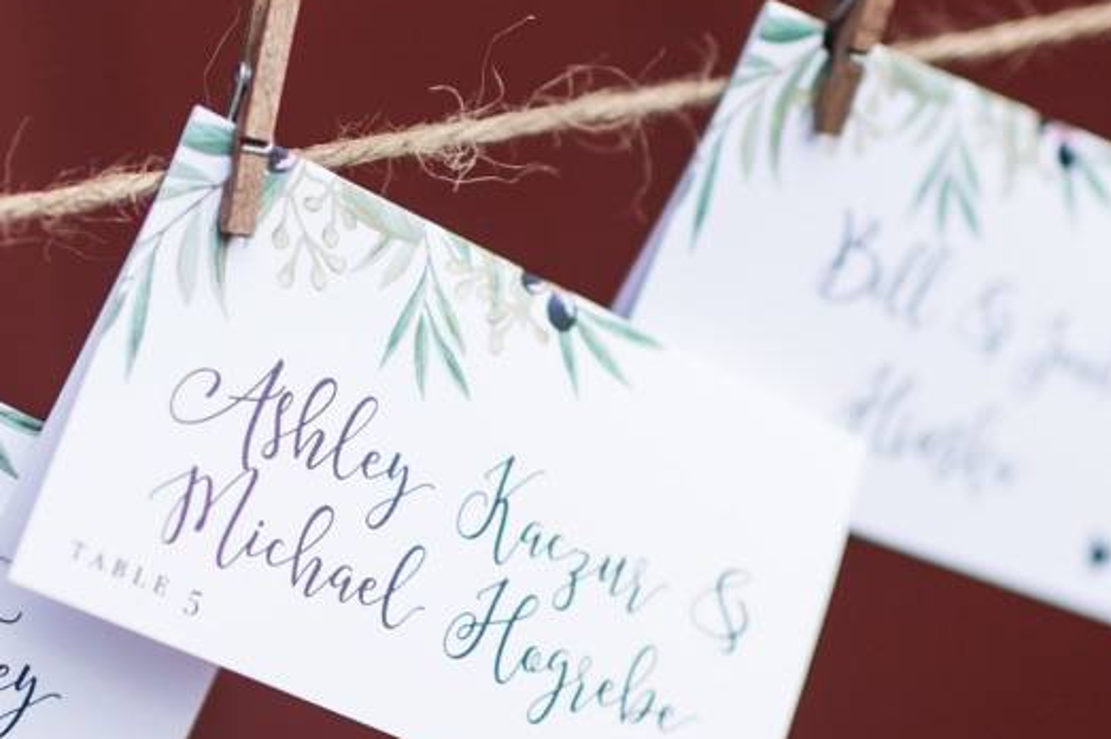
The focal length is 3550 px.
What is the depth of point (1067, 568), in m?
0.48
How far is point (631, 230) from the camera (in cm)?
44.9
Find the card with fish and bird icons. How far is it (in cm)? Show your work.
Location: (445, 502)
Edges: (100, 330), (799, 680)
Size in the image = √((799 - 100)² + (680 - 330)²) = 782 px
Real size ≈ 9.2 cm
Depth = focal length · real size / size in the image = 3550 · 9.2 / 782 = 41.8 cm
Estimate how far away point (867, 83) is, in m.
0.45
